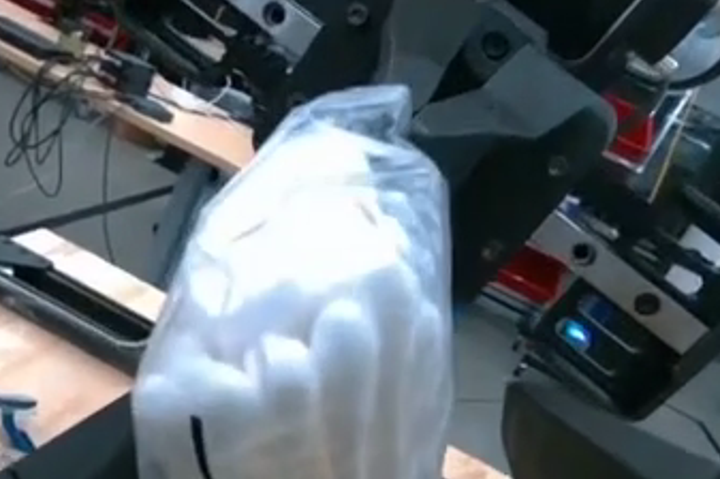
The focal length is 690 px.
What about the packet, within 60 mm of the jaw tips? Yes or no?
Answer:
yes
